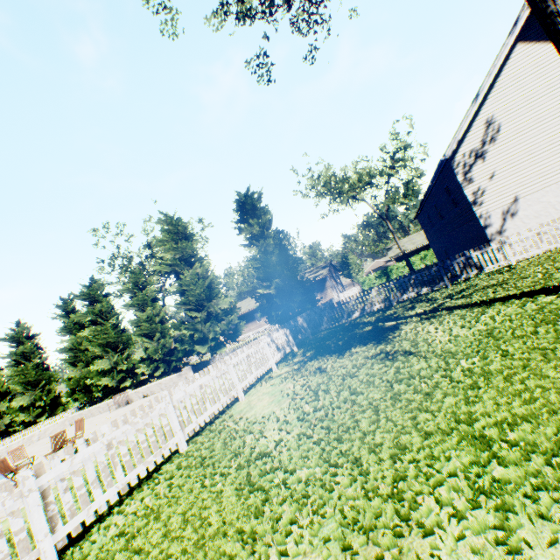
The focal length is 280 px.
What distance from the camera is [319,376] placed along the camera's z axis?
780 cm

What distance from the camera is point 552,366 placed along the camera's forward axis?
3676mm

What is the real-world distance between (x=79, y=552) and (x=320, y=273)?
38.1 metres

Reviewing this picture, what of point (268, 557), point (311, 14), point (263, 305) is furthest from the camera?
point (263, 305)

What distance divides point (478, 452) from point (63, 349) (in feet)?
116

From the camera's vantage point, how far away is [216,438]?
20.5ft

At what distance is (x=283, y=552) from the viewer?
2.57 metres

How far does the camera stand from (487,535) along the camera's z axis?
2.04 meters

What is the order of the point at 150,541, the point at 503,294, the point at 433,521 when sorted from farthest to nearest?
the point at 503,294, the point at 150,541, the point at 433,521

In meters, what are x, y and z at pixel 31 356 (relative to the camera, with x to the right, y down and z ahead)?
(-26.44, 8.13, 29.73)

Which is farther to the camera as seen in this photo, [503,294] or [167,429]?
[503,294]

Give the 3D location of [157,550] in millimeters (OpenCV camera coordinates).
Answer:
(-1437, 3189, 3297)

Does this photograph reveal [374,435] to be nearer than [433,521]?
No

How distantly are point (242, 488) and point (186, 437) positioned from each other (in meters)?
3.29

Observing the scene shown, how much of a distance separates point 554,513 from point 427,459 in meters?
1.03

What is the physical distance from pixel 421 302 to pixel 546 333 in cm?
791

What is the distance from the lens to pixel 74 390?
27.1m

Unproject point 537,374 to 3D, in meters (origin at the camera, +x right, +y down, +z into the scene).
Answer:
(3.29, 1.20, 3.58)

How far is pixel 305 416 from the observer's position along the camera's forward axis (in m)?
5.49

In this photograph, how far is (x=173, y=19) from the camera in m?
9.77

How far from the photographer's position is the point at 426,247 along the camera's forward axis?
41.8 meters

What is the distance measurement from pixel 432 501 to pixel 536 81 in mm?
18340
